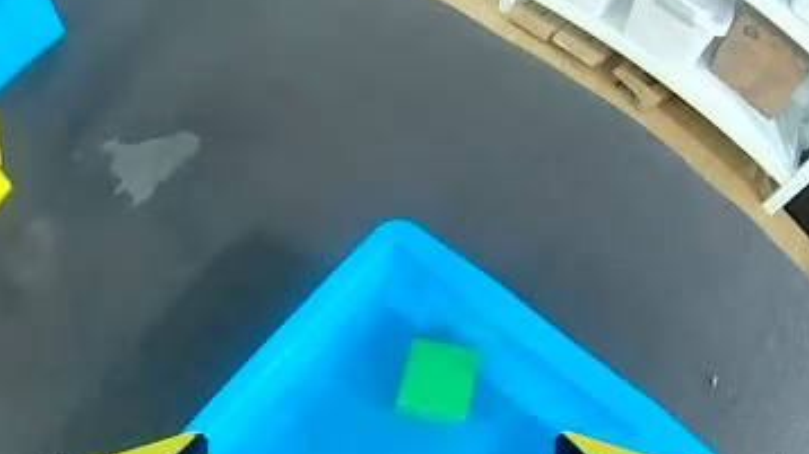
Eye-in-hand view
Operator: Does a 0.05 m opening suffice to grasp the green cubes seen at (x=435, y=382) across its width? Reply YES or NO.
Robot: YES
